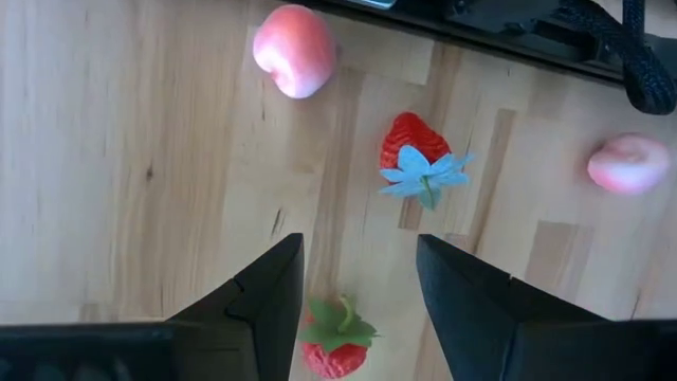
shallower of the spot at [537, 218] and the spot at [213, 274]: spot at [213, 274]
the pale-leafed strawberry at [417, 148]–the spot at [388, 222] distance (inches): 2.0
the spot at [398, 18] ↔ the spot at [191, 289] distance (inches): 6.2
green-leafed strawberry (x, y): [339, 344]
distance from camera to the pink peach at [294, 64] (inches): 5.3
